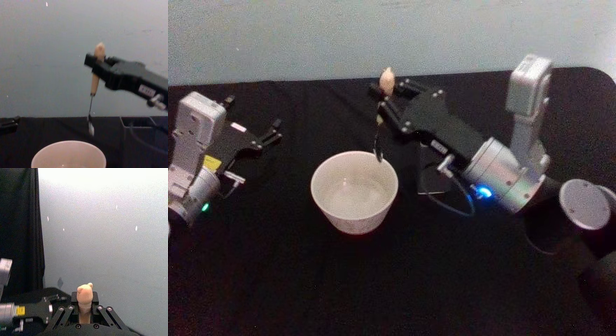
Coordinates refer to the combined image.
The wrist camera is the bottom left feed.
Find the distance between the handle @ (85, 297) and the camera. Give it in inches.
It's about 5.3 in away.
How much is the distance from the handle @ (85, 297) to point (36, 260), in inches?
Around 34.7 in, point to point.
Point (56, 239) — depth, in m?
It's 0.832 m away.
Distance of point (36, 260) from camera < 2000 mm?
yes
